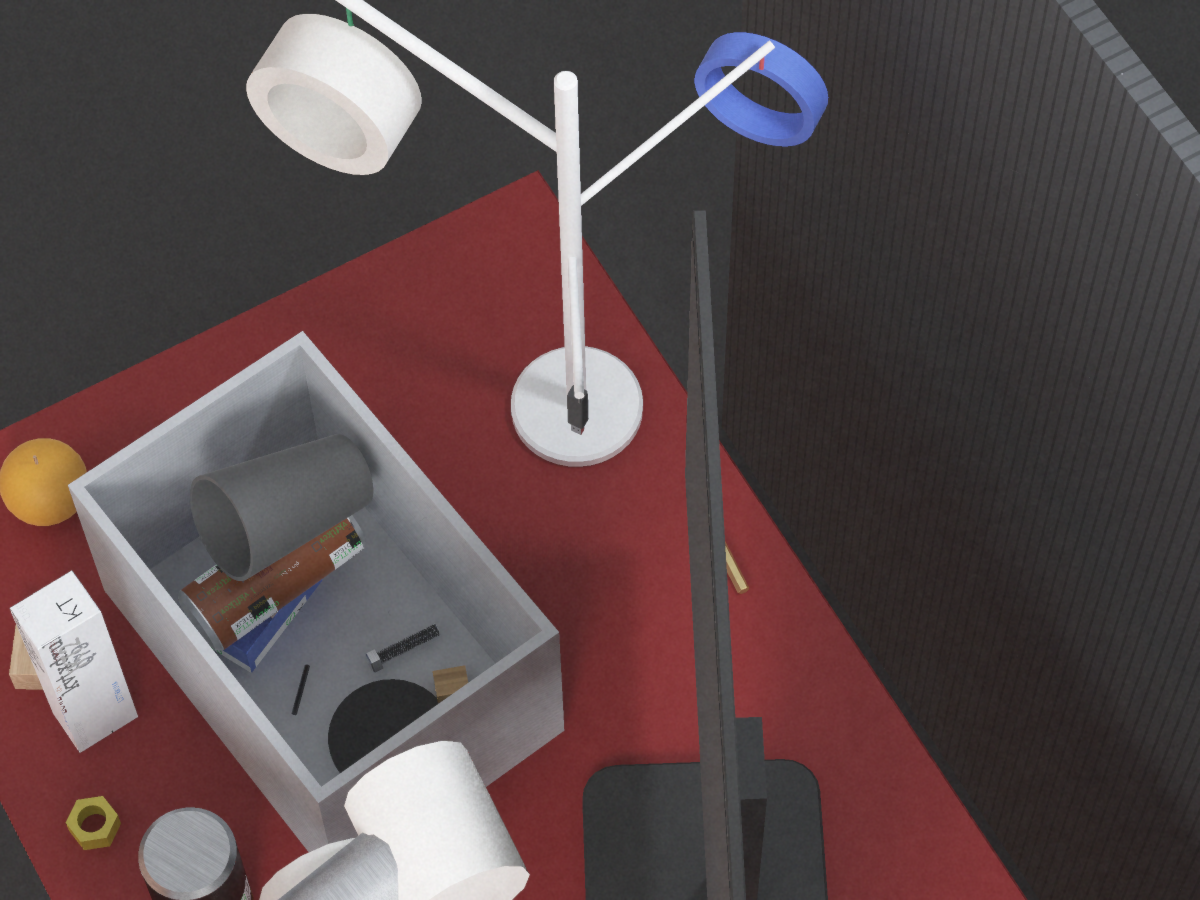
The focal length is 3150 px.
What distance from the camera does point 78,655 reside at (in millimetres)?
2157

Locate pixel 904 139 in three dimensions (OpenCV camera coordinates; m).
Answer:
(0.223, -0.228, 2.307)

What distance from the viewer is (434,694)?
2.290 meters

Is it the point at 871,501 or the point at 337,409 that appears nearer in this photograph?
the point at 337,409

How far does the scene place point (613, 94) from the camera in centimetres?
329.5

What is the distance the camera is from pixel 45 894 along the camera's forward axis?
2.886 meters

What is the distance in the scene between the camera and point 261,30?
10.951 feet

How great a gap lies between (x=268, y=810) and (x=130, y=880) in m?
0.109

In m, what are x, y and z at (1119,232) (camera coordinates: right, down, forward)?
(0.337, -0.141, 2.039)

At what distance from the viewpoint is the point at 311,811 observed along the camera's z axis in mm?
2118

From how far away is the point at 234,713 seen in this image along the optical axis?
7.061 ft

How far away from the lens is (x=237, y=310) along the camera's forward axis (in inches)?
125.05

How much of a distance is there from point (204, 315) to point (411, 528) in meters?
0.955

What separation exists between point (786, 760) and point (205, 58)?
4.454 feet

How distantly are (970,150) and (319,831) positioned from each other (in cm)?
65.3

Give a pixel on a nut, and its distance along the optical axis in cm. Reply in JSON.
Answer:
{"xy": [87, 810], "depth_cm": 224.3}

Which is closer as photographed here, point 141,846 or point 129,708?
point 141,846

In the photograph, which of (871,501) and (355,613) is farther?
(871,501)
